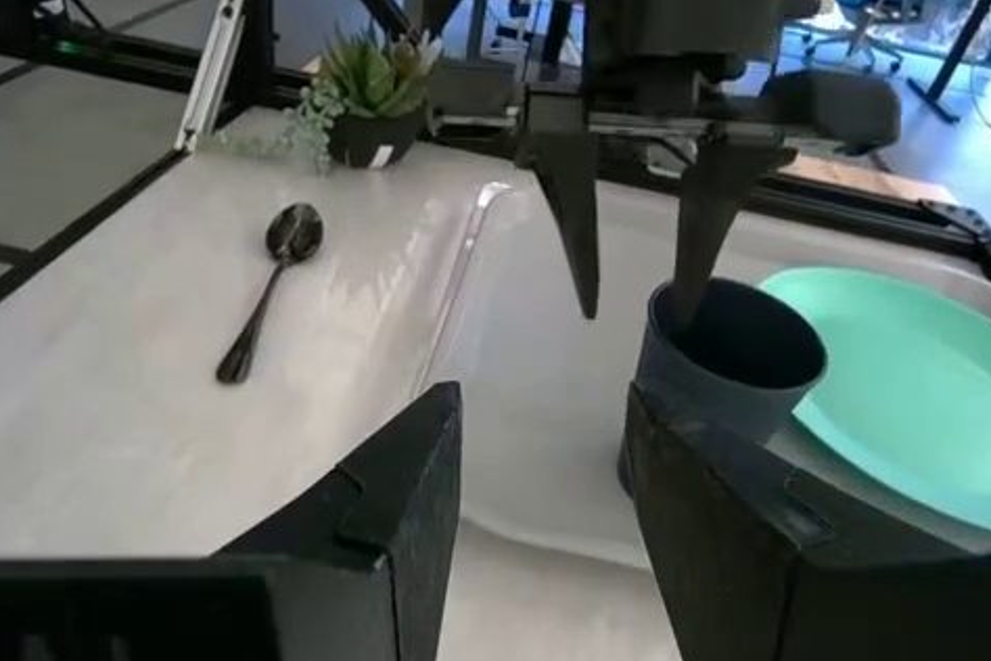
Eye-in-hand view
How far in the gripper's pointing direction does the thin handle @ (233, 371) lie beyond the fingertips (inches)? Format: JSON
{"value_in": 10.1}

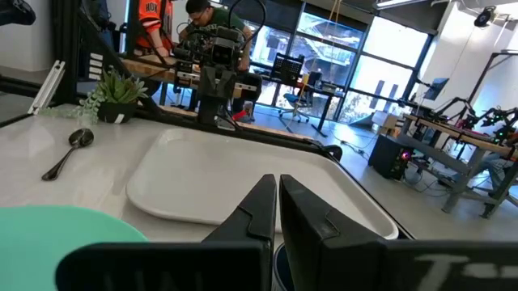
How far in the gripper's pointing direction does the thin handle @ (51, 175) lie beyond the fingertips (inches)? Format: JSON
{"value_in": 9.7}

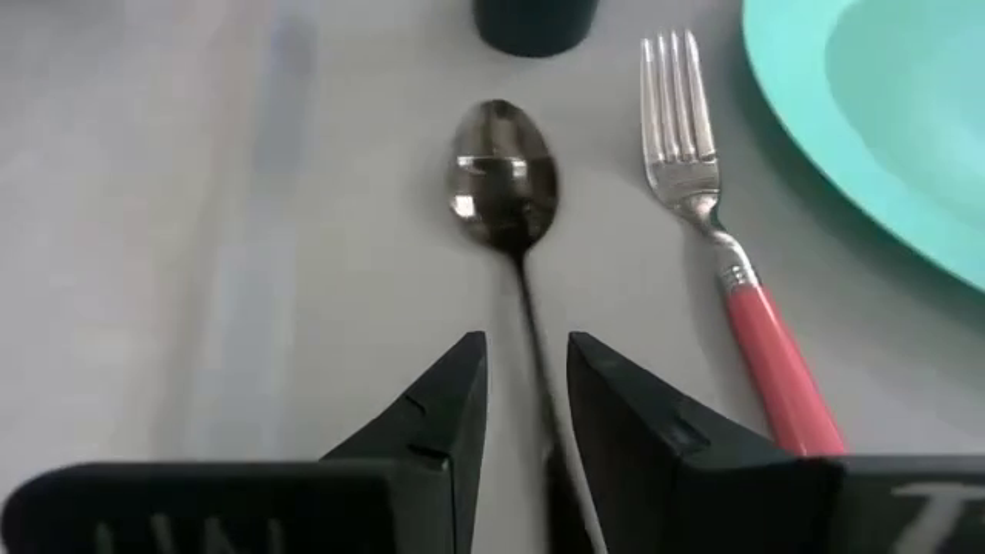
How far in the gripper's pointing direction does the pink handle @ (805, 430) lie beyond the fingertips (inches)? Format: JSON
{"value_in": 0.8}

